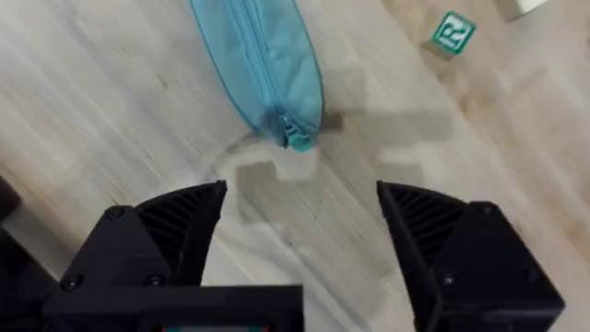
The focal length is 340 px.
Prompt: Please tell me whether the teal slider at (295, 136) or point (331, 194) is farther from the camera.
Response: The more distant is point (331, 194).

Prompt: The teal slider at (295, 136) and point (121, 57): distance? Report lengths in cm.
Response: Close to 19.8 centimeters.

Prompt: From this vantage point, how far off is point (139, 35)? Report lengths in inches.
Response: I'd say 12.8 inches.

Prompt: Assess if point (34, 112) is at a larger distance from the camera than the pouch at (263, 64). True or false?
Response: True

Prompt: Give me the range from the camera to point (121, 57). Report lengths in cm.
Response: 32.8 centimeters from the camera.

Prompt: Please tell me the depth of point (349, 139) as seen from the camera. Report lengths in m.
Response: 0.340 meters or so.

